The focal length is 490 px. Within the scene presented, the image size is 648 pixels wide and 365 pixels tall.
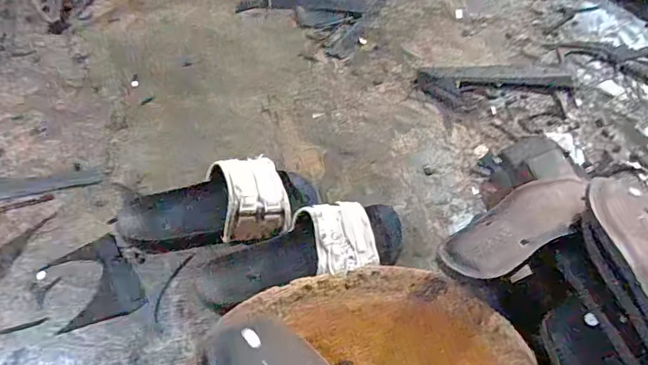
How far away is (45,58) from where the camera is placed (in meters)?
0.880

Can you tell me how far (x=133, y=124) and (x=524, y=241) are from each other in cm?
58.9

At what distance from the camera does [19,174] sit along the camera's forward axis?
2.430 feet

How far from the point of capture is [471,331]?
19.00 inches

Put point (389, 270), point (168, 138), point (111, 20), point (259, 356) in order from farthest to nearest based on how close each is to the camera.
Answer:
point (111, 20), point (168, 138), point (389, 270), point (259, 356)

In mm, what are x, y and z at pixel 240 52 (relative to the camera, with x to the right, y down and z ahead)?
(-145, -226, 855)

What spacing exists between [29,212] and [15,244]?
0.054 meters

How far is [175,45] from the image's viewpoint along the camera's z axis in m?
0.868

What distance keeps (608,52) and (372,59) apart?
0.393 meters

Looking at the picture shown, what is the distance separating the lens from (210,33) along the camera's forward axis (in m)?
0.885

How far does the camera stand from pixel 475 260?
0.470 metres

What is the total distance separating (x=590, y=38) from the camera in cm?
86.5

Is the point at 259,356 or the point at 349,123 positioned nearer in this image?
the point at 259,356

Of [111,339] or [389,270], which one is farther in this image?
[111,339]

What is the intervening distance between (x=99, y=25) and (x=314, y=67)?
414 mm

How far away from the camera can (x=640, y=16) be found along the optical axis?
0.862 metres

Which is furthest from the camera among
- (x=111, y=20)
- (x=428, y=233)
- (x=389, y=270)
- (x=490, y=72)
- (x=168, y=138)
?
(x=111, y=20)

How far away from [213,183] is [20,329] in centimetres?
28.6

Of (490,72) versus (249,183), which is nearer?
(249,183)

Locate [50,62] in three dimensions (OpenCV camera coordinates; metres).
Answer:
(-0.486, -0.212, 0.874)

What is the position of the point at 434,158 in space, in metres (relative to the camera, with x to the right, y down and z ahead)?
(0.163, -0.035, 0.728)

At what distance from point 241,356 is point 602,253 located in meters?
0.343

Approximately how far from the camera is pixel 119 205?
2.203 feet
